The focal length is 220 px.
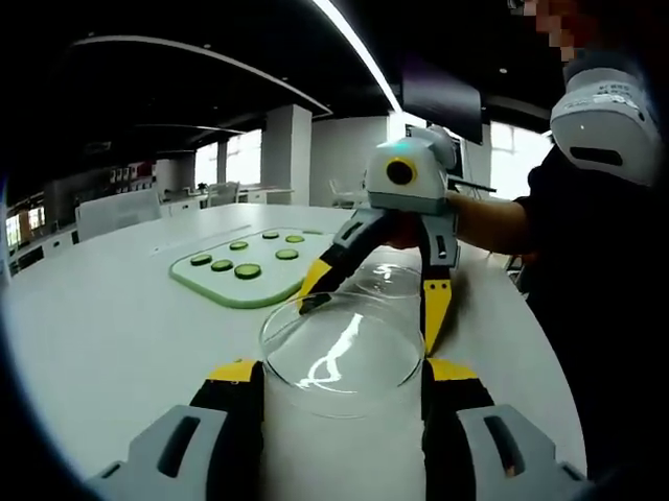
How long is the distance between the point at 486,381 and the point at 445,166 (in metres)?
0.183

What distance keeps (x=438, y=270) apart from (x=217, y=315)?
7.31 inches

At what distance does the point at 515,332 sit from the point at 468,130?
1128 millimetres

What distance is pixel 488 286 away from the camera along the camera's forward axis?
0.780 feet

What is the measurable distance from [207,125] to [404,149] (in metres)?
6.004

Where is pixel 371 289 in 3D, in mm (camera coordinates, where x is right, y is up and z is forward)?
(32, -37, 230)

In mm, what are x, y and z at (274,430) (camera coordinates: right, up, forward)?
(-33, -86, 78)

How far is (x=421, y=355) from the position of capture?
12.9cm

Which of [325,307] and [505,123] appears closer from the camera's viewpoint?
[325,307]

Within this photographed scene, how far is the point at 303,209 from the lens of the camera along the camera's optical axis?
2.816 feet

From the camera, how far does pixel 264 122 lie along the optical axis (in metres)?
4.527

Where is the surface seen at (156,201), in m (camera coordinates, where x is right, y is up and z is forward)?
(-0.895, 0.252, 0.764)

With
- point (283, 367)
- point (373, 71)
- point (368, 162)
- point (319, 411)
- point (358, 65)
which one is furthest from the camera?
point (358, 65)

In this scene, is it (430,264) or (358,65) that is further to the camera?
(358,65)

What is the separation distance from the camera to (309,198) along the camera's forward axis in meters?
5.186

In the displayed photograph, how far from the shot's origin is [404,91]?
0.684 metres

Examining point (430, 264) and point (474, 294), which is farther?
point (474, 294)

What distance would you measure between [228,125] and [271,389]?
6287mm

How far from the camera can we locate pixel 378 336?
153mm

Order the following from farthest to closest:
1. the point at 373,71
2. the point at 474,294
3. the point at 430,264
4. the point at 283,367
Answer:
1. the point at 373,71
2. the point at 474,294
3. the point at 430,264
4. the point at 283,367

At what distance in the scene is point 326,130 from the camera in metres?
4.716

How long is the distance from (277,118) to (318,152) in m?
1.337

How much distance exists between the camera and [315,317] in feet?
0.566
